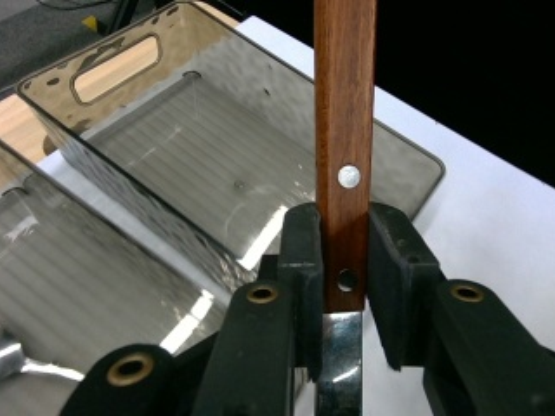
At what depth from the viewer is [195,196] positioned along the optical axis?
12.55 inches

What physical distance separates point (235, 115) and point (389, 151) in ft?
0.510

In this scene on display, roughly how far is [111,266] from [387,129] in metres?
0.227

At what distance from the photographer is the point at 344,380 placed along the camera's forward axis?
3.60 inches

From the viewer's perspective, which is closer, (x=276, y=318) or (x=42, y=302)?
(x=276, y=318)

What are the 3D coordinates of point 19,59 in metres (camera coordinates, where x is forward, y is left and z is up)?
(1.301, 0.838, 0.486)

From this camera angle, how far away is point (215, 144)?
1.139 feet

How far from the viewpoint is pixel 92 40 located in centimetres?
139.4

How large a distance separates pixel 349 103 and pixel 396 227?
0.098 ft

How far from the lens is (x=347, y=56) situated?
0.079 meters

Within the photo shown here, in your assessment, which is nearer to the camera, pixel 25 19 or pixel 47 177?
pixel 47 177

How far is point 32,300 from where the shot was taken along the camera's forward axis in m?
0.267

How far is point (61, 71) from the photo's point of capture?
27.8 cm

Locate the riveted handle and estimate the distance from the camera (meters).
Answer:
[344, 130], 0.083 meters

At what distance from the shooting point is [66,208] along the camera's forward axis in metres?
0.305

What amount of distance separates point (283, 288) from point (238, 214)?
0.809 feet

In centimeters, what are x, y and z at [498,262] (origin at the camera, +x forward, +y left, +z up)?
(31.3, -19.4, -4.8)

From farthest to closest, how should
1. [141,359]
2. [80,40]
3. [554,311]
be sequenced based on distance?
1. [80,40]
2. [554,311]
3. [141,359]
